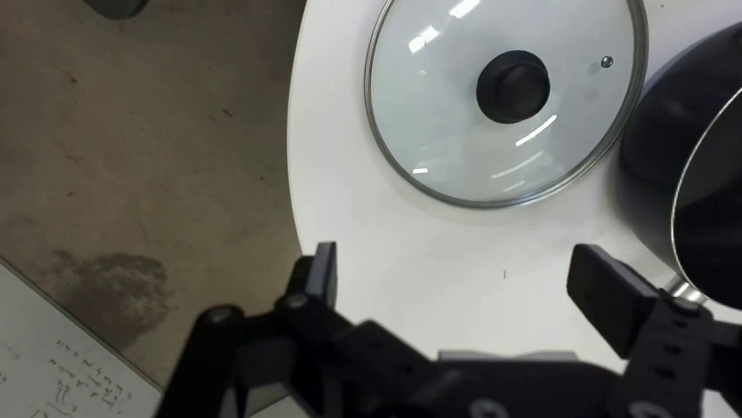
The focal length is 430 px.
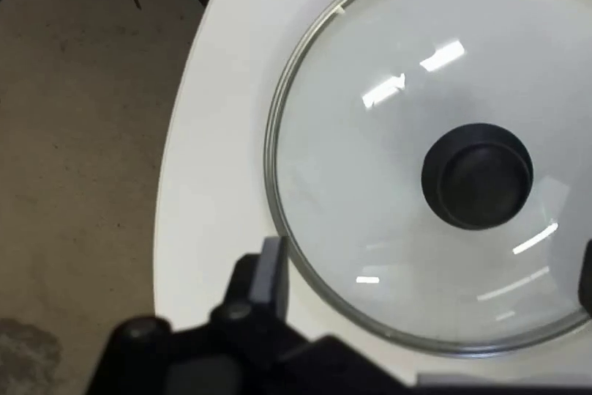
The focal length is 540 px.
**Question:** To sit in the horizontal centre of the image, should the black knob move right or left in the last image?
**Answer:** left

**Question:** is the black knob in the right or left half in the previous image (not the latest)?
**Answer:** right

